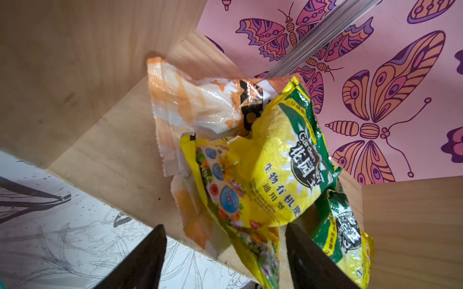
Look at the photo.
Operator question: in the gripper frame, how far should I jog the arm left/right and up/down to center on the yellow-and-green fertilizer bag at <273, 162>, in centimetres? 3.2 cm to the right, then 2.3 cm up
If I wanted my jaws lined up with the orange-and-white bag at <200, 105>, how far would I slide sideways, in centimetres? 2.3 cm to the left
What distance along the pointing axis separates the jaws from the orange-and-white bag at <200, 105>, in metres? about 0.066 m
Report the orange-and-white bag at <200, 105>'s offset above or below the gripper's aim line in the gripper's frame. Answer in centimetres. 5.4 cm up
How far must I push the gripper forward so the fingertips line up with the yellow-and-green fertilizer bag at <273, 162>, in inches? about 1.4 in
